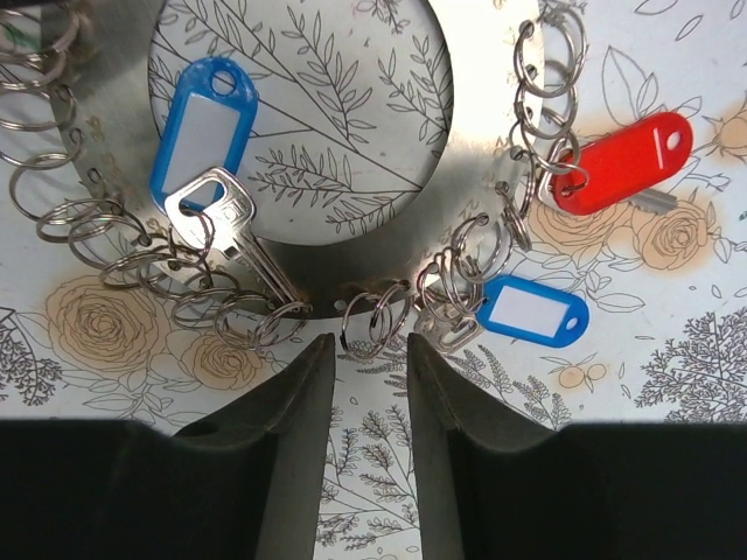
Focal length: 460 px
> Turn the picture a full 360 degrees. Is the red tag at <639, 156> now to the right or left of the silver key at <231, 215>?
Right.
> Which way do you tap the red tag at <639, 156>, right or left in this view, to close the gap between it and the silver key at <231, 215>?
Left.
